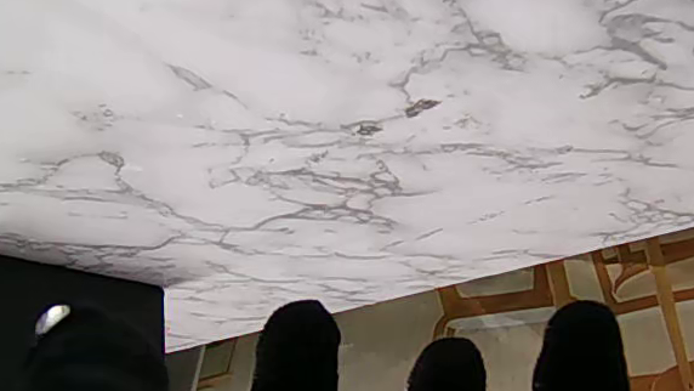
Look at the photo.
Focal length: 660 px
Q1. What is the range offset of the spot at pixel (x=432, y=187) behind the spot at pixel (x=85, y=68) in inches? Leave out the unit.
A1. 4.5

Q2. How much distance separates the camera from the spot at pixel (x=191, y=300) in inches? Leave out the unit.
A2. 20.5

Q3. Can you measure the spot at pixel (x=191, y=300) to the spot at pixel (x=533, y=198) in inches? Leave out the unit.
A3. 11.4

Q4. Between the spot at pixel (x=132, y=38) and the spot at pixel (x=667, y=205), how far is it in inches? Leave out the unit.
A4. 12.2

